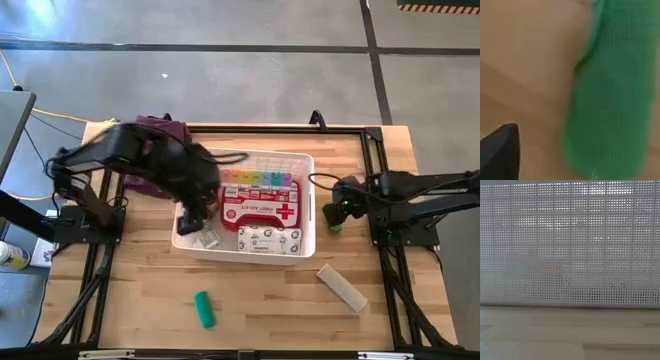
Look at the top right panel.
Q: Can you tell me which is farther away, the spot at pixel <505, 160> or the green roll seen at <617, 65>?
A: The green roll seen at <617, 65>.
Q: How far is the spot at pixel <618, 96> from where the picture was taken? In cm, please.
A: 15.6 centimetres.
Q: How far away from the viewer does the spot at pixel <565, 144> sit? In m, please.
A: 0.174 metres.
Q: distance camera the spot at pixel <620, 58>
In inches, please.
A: 6.0 inches.
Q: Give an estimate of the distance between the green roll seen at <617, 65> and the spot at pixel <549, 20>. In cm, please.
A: 4.6 centimetres.
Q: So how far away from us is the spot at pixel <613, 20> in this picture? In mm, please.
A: 152 millimetres.
